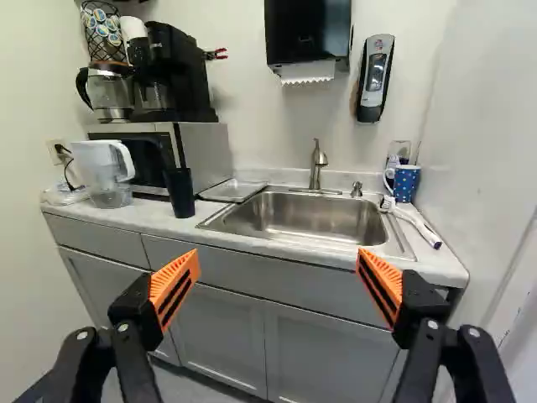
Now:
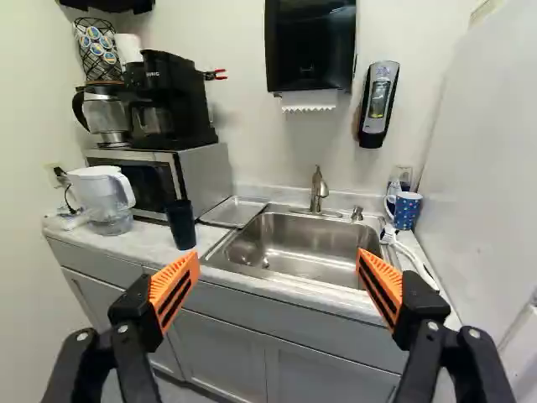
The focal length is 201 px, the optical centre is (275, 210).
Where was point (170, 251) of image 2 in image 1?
[169, 219]
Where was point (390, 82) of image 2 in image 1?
[386, 55]
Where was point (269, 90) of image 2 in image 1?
[269, 63]
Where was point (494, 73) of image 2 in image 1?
[483, 27]
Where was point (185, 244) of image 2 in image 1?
[185, 212]
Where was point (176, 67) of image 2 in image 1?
[179, 40]
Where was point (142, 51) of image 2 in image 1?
[146, 23]
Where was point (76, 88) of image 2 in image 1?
[80, 68]
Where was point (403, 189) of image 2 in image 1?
[401, 162]
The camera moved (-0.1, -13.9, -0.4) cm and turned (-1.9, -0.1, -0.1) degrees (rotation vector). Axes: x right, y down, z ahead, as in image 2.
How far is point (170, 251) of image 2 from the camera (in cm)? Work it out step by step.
In image 1: (169, 219)
Lens distortion: small
Corrected for the turn = (169, 219) rotated by (1.9, 0.1, 0.1) degrees = (170, 212)
Disparity in y = 212 − 251 = -39 px
Pixels from centre = 212 − 210 = 2 px
Depth = (focal length × move down − pixels from centre × move ahead) ÷ disparity = (201 × (-13.9) − 2 × (-0.4)) ÷ (-39) = (-2793.9 − (-0.8)) ÷ (-39) = -2793.1 ÷ (-39) = 71.6 cm
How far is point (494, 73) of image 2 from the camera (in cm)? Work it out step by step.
In image 1: (483, 27)
Lens distortion: too large to triangulate
Estimated depth ≈ 43.4 cm
